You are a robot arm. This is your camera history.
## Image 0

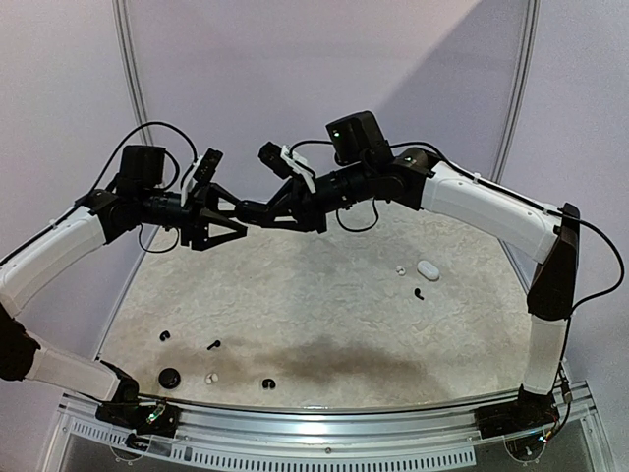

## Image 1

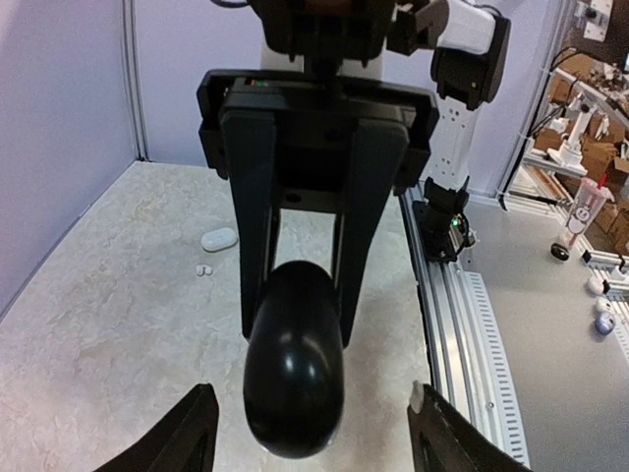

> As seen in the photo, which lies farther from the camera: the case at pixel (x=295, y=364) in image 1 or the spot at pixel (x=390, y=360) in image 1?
the spot at pixel (x=390, y=360) in image 1
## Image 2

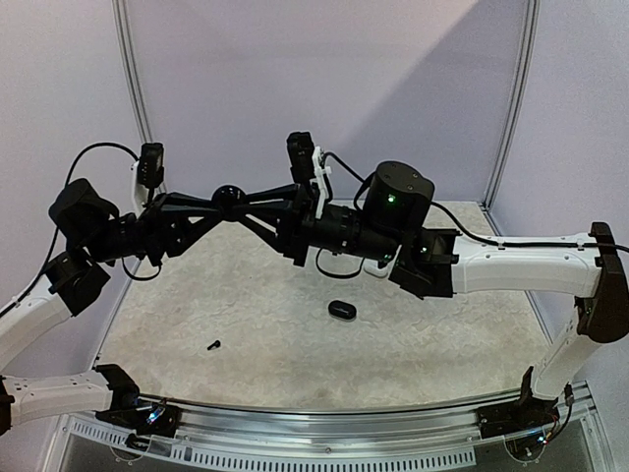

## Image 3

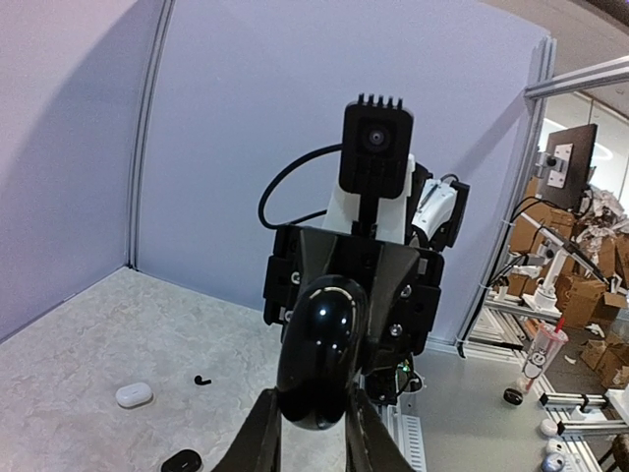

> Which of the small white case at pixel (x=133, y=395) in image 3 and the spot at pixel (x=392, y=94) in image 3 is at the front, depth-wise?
the small white case at pixel (x=133, y=395) in image 3
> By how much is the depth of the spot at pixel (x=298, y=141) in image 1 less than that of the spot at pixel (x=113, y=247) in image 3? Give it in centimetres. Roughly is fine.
75 cm
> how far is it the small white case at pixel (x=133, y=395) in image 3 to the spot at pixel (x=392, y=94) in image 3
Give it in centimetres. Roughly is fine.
83 cm
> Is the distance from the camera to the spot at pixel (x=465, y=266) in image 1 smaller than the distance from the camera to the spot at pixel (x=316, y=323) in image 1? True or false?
false
